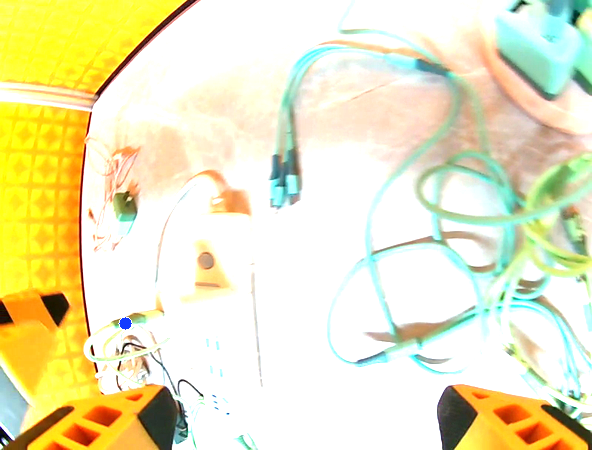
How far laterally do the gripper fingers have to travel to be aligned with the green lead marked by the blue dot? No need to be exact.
114 mm to the left, more or less.
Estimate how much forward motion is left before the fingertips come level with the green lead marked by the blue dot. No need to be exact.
I'd say 63 mm.
